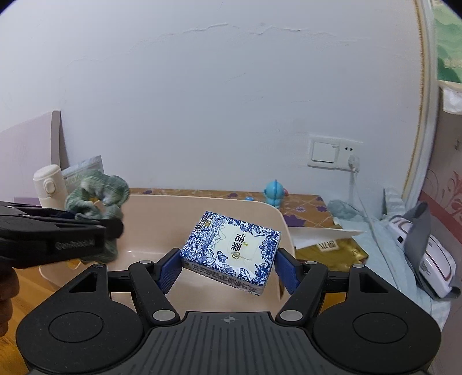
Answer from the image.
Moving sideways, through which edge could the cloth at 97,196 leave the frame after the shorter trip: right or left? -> left
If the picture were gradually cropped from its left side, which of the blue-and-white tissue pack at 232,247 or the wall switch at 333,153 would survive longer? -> the wall switch
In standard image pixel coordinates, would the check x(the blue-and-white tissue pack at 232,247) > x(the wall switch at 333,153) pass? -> no
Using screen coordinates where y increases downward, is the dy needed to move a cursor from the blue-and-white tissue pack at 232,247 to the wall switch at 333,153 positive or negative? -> negative
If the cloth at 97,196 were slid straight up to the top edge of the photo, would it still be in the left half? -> yes
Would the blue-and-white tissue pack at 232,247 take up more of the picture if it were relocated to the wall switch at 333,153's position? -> no
